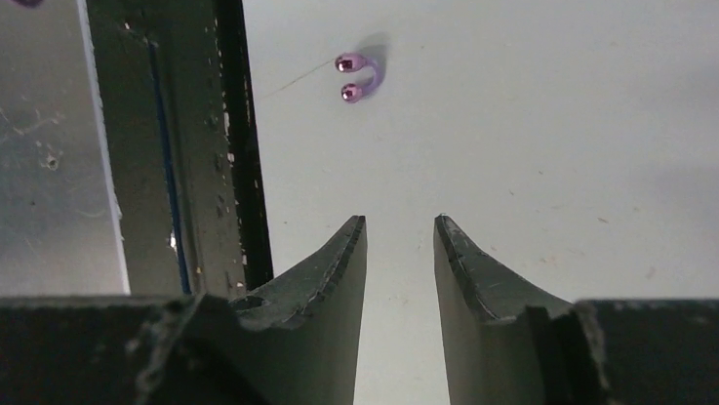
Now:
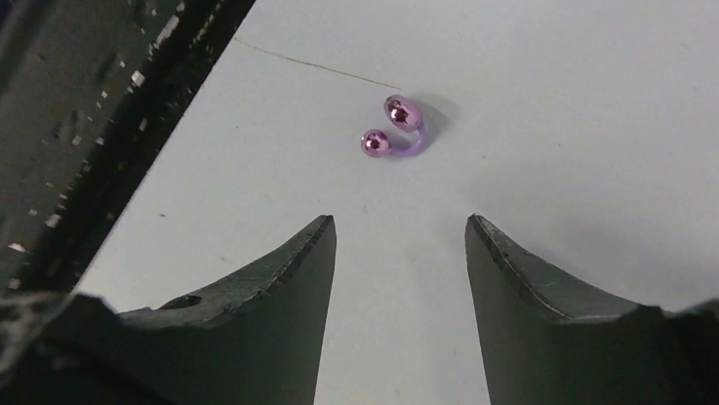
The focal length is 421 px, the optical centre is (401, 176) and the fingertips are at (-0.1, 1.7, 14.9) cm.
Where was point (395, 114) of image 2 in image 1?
[342, 66]
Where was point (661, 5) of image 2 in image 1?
out of view
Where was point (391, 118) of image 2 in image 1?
[341, 71]
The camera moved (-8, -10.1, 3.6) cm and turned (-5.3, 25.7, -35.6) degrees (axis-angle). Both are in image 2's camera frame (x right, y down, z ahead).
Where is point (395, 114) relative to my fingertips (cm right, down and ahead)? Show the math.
In image 1: (342, 66)
Lens distortion: small
Corrected for the turn = (342, 66) rotated by (5.3, -25.7, 35.6) degrees = (239, -73)
Disparity in y = -73 − 114 = -187 px
Pixels from centre = -73 − 176 = -249 px
Depth = (focal length × move down − pixels from centre × move ahead) ÷ disparity = (421 × (-10.1) − (-249) × 3.6) ÷ (-187) = (-4252.1 − (-896.4)) ÷ (-187) = -3355.7 ÷ (-187) = 17.9 cm
Right of the camera = (x − centre x) × depth ÷ focal length = (395 − 401) × 17.9 ÷ 421 = -0.3 cm
Down from the camera = (y − centre y) × depth ÷ focal length = (114 − 176) × 17.9 ÷ 421 = -2.6 cm
Offset = (right, down, depth) − fingertips = (-0.3, -2.6, 17.9) − (-0.1, 1.7, 14.9) = (-0.2, -4.3, 3.0) cm
Between the fingers? no
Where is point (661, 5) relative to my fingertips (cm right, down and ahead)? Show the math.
In image 1: out of view, so can't triangulate
Estimated depth ≈ 19.1 cm
Right of the camera ≈ 12.0 cm
Down from the camera ≈ -7.9 cm
Offset = (right, down, depth) − fingertips = (12.0, -7.9, 19.1) − (-0.1, 1.7, 14.9) = (12.1, -9.6, 4.2) cm
Between the fingers? no
